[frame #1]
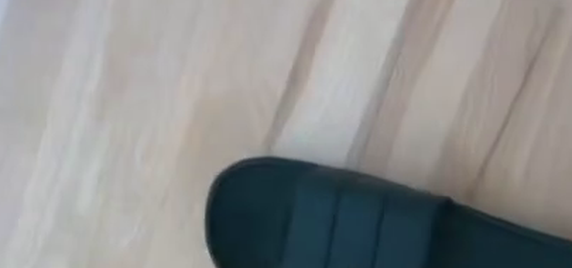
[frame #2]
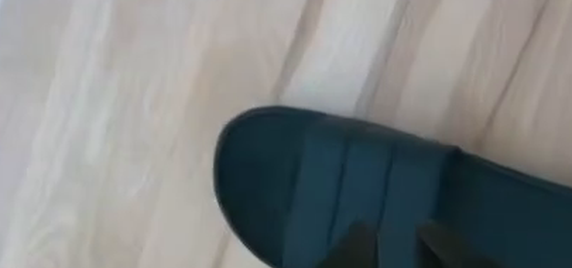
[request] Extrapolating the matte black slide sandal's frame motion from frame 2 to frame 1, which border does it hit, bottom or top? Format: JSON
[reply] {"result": "bottom"}
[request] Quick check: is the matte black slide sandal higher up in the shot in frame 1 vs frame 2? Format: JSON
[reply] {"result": "no"}
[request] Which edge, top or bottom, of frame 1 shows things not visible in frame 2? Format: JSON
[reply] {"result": "top"}
